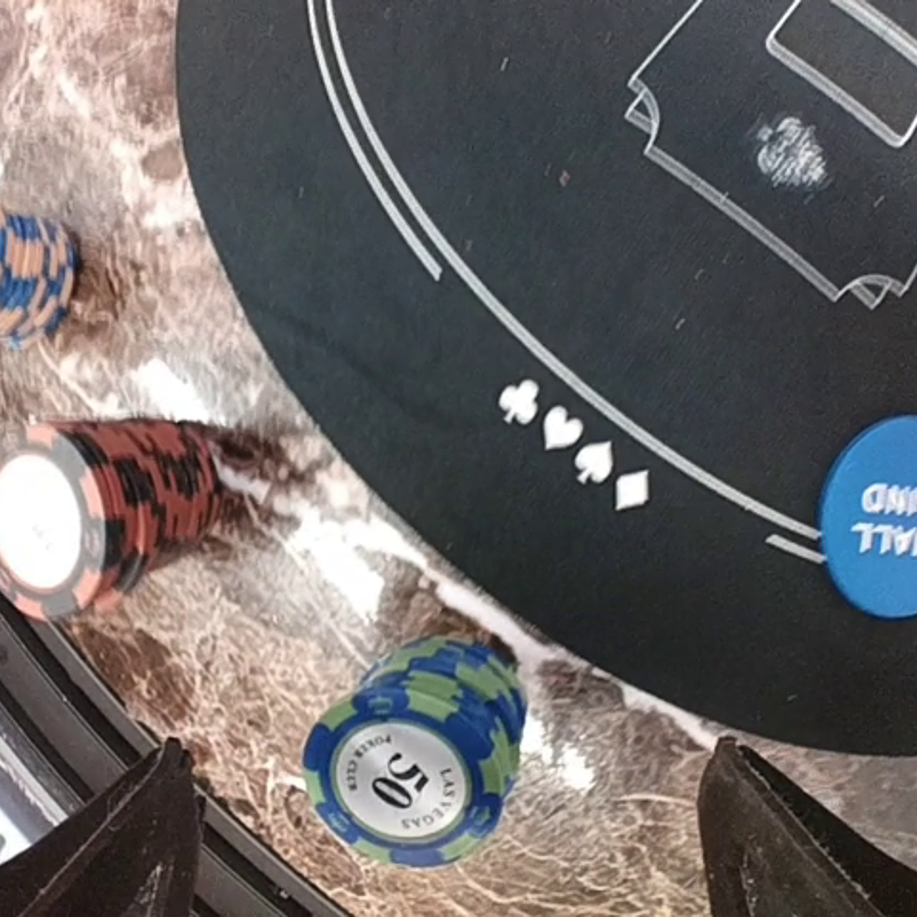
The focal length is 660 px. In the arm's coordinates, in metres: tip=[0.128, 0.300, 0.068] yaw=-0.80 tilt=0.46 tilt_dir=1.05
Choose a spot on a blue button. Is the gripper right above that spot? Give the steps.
Blue button: at (906, 501)
Spot straight below the gripper: (464, 746)
Gap right in the picture ≈ 0.102 m
Gap up in the picture ≈ 0.040 m
Picture right, in the arm's axes = (cos(yaw), sin(yaw)) = (cos(-0.80), sin(-0.80)) = (0.697, -0.717)
Picture up, in the arm's axes = (-sin(yaw), cos(yaw)) = (0.717, 0.697)
Move = gap right · picture right + gap up · picture up = 0.102 · (0.697, -0.717) + 0.040 · (0.717, 0.697) = (0.100, -0.045) m
New position = tip + move = (0.128, 0.300) + (0.100, -0.045) = (0.228, 0.255) m
Distance to move = √(0.100² + (-0.045)²) = 0.110 m
Lined up (within 0.02 m)? 0.110 ≥ 0.02, so no
